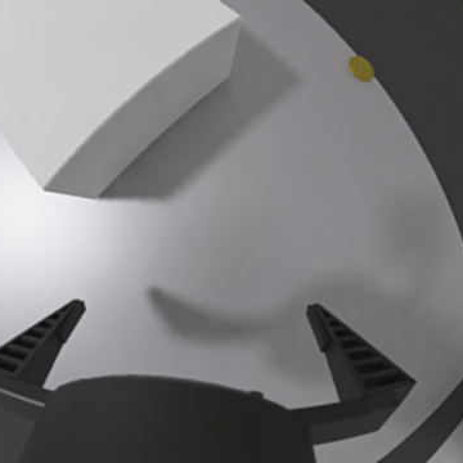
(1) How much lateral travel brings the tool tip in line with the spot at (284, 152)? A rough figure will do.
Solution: right: 5 centimetres
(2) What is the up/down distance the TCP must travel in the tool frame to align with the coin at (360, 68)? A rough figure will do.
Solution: up: 12 centimetres
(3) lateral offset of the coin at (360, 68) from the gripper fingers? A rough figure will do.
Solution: right: 11 centimetres
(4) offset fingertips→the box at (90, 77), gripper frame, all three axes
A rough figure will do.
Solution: left: 4 centimetres, up: 9 centimetres, forward: 1 centimetre
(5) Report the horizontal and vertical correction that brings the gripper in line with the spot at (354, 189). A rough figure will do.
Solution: right: 9 centimetres, up: 4 centimetres
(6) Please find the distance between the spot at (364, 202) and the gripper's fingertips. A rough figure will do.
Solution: approx. 12 centimetres
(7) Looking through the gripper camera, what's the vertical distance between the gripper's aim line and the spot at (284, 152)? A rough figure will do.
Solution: up: 6 centimetres
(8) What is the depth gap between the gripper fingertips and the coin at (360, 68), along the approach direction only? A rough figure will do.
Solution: approx. 9 centimetres
